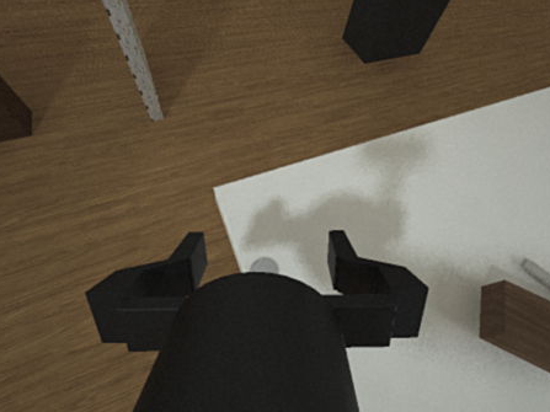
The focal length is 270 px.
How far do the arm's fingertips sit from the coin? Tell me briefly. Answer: I estimate 7.7 centimeters.
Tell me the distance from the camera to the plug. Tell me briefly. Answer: Its depth is about 23.2 centimeters.
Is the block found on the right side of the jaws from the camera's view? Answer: yes
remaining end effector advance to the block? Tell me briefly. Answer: 1.6 centimeters or so.
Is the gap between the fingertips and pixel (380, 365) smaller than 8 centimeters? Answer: no
